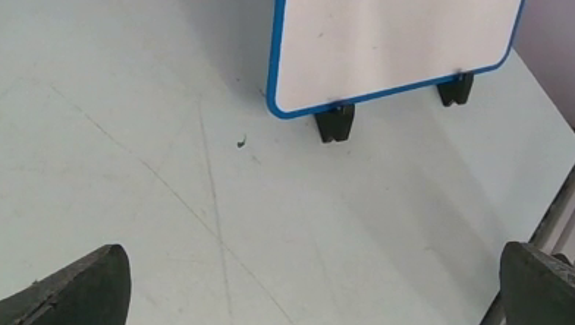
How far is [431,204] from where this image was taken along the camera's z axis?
0.552 metres

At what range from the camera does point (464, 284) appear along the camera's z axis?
0.542m

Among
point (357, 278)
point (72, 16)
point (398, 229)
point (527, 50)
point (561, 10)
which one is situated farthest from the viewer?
point (527, 50)

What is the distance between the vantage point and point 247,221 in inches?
17.78

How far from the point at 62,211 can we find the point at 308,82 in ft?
0.632

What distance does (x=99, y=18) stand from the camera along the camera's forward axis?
0.445m

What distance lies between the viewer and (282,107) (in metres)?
0.461

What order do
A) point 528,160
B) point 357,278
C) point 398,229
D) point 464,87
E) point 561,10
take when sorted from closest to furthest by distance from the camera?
point 357,278
point 398,229
point 464,87
point 528,160
point 561,10

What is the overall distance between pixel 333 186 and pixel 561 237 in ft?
0.921

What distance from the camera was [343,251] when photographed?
0.487 metres

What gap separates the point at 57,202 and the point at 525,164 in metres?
0.461

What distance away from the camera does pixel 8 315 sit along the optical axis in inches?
3.95

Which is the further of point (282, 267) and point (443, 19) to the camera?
point (443, 19)

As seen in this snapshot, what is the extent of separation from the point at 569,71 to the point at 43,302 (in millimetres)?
742

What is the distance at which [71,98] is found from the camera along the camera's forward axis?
41.6 cm

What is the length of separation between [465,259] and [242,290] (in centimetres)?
22.4

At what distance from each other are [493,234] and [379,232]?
0.139 metres

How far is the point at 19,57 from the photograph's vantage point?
1.339 feet

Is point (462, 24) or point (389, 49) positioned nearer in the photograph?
point (389, 49)

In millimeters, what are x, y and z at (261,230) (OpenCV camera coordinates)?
(-18, 49, 456)

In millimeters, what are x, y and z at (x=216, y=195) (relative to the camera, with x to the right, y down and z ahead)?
(-49, 24, 447)

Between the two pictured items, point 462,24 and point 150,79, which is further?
point 462,24

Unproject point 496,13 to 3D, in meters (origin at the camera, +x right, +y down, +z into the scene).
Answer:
(0.195, -0.138, 0.578)
